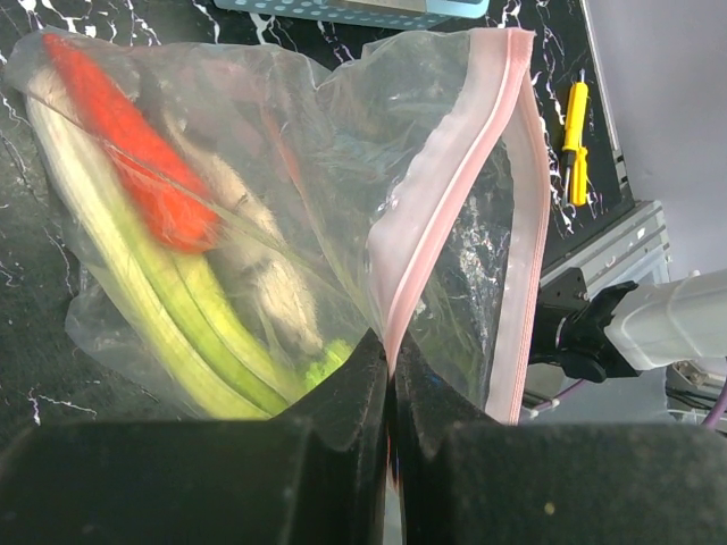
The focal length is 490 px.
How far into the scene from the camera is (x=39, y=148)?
0.329m

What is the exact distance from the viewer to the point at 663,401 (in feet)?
2.362

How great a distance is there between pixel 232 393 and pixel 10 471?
0.265m

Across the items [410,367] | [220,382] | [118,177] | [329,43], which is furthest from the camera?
[329,43]

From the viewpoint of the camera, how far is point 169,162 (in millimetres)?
307

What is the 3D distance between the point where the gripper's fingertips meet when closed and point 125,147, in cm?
24.2

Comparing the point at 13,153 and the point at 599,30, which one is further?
the point at 599,30

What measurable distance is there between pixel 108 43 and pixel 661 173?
2.137 feet

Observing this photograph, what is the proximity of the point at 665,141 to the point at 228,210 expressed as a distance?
586mm

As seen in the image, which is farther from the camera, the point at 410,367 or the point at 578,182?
the point at 578,182

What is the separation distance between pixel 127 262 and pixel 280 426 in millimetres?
306

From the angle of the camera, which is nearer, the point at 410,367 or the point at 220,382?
the point at 410,367

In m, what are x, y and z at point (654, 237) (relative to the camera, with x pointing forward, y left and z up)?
(0.674, -0.419, 0.050)

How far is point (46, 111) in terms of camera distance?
12.30 inches

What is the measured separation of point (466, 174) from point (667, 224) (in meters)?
0.686

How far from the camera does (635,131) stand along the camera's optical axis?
64.0 centimetres

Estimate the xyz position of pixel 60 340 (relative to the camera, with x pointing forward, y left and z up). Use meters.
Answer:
(0.345, 0.205, -0.046)

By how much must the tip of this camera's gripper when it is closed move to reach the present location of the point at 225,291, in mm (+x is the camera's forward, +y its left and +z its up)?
(159, 92, 8)

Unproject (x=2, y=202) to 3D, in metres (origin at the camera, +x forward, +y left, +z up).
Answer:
(0.326, 0.228, 0.044)

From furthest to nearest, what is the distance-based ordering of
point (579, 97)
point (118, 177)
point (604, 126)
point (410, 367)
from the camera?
point (604, 126) > point (579, 97) > point (118, 177) > point (410, 367)

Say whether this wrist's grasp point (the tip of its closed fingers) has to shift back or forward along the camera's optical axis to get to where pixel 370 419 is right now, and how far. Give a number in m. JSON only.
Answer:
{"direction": "back", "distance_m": 0.068}

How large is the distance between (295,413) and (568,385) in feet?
1.963

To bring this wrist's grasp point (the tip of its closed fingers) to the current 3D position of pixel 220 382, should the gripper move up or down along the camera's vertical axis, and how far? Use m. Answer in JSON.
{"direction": "down", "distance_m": 0.045}

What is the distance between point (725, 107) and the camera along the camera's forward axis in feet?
1.763

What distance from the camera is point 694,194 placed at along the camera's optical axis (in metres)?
0.615

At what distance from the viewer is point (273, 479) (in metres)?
0.032

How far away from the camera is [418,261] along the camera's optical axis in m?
0.114
